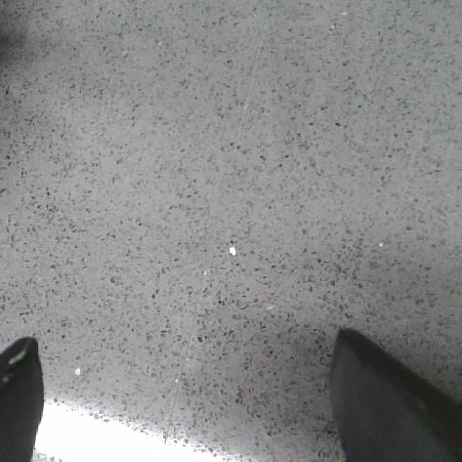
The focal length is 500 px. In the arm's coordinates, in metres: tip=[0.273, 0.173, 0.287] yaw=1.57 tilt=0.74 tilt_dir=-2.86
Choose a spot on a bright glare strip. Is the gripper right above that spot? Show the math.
Bright glare strip: pixel (128, 455)
Going straight down, the gripper lands at: (277, 397)
Error right in the picture ≈ -0.084 m
Error up in the picture ≈ -0.028 m
Picture right, in the arm's axes = (cos(yaw), sin(yaw)) = (cos(1.57), sin(1.57)) = (0.001, 1.000)
Picture up, in the arm's axes = (-sin(yaw), cos(yaw)) = (-1.000, 0.001)
Move = error right * picture right + error up * picture up = -0.084 * (0.001, 1.000) + (-0.028) * (-1.000, 0.001) = (0.028, -0.084) m
Target = tip + move = (0.273, 0.173) + (0.028, -0.084) = (0.301, 0.089) m
Distance to move = sqrt(0.028^2 + (-0.084)^2) = 0.089 m
Lined up (within 0.02 m)? 0.089 >= 0.02, so no
